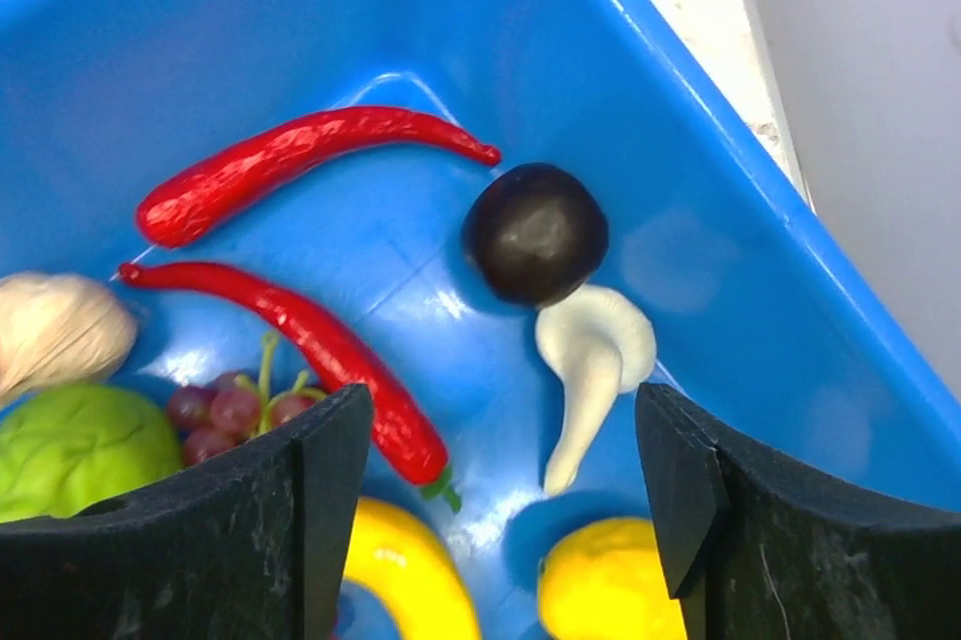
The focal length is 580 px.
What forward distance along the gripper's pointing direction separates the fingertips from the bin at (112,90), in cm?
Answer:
9.4cm
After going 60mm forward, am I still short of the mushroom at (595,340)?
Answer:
yes
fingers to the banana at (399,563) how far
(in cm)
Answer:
12.1cm
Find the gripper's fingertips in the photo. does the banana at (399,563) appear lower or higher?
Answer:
lower
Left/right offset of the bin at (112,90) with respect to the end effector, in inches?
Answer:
4.9in to the left
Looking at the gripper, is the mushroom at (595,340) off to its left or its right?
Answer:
right
